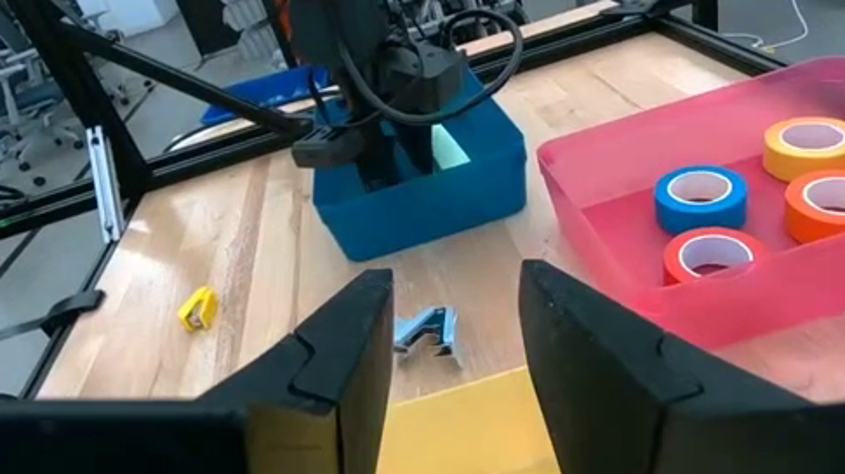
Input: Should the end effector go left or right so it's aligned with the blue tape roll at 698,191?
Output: Confirmed: right.
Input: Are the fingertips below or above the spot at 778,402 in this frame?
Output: In the frame, the fingertips are above the spot at 778,402.
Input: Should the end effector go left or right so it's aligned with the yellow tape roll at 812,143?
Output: Confirmed: right.
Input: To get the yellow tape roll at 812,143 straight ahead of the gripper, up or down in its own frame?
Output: In the gripper's own frame, pointing straight at the yellow tape roll at 812,143 requires the gripper to move down.
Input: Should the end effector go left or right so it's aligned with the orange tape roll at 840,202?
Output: Confirmed: right.
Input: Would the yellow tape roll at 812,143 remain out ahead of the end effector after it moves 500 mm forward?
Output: No.
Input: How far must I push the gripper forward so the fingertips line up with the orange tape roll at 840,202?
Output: Roughly 24.7 cm ahead of the tips.
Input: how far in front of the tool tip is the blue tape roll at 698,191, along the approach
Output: About 29.7 cm along the axis.
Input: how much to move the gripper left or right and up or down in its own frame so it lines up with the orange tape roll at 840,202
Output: The gripper should go 28.1 cm right and 8.3 cm down.
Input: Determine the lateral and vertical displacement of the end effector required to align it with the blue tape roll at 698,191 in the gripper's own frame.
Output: To center the blue tape roll at 698,191 on the tool axis, the gripper moves 21.3 cm right and 9.5 cm down.
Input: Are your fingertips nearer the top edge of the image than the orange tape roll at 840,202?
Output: No.
